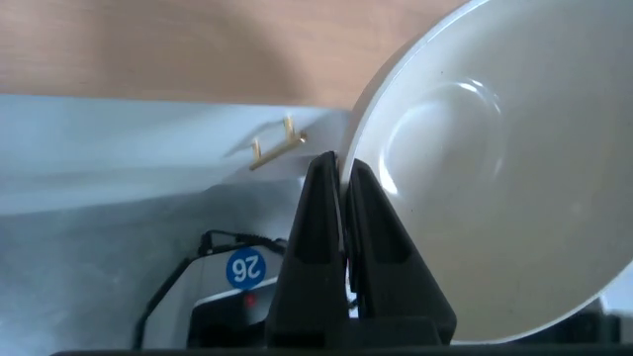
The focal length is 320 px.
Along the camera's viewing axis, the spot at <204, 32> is 8 in out.
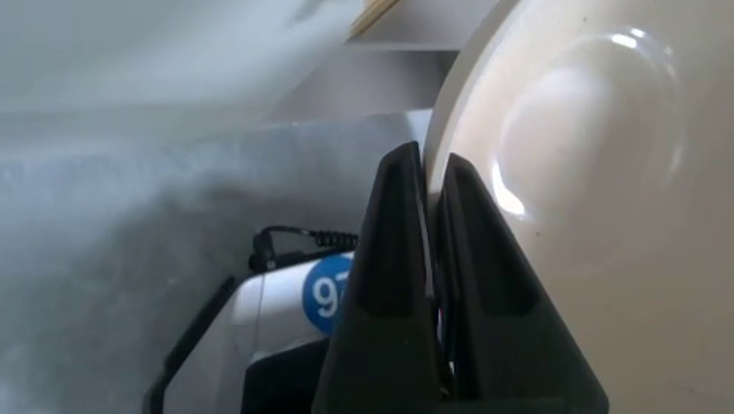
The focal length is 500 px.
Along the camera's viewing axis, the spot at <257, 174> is 34 in out.
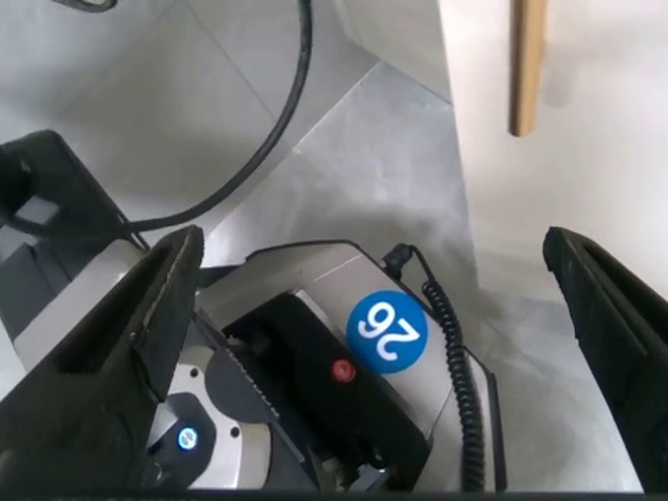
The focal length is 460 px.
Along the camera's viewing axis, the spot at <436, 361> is 20 in out.
